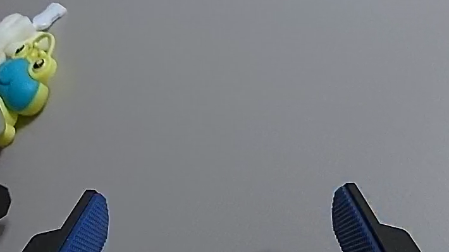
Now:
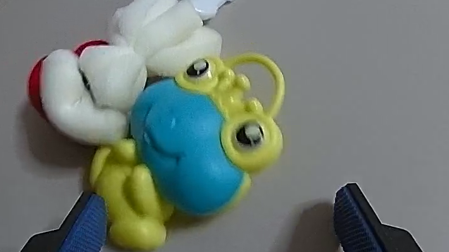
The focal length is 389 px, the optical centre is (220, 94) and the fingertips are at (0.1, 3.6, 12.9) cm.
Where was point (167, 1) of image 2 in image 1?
[15, 18]
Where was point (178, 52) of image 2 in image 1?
[21, 45]
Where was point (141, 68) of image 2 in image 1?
[0, 52]
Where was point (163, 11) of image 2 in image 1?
[12, 23]
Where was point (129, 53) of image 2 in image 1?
out of view
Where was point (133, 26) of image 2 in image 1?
out of view
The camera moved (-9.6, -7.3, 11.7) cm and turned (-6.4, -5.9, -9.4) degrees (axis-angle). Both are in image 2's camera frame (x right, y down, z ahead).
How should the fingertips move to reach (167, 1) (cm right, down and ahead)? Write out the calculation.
In image 1: (15, 18)
Lens distortion: too large to triangulate
Depth by eye ≈ 15.7 cm
Right of the camera ≈ -2.2 cm
Down from the camera ≈ -3.9 cm
From the fingertips = (right, down, depth) - fingertips = (-2.2, -3.9, 15.7) - (0.1, 3.6, 12.9) = (-2.3, -7.5, 2.8) cm
Would closing now pinch that exact spot? no
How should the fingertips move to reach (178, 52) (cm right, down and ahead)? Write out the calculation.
In image 1: (21, 45)
Lens distortion: too large to triangulate
Depth by eye ≈ 14.6 cm
Right of the camera = (x - centre x) · depth / focal length = (178 - 220) · 14.6 / 389 = -1.6 cm
Down from the camera = (y - centre y) · depth / focal length = (52 - 94) · 14.6 / 389 = -1.6 cm
From the fingertips = (right, down, depth) - fingertips = (-1.6, -1.6, 14.6) - (0.1, 3.6, 12.9) = (-1.7, -5.2, 1.7) cm
Would closing now pinch that exact spot? no
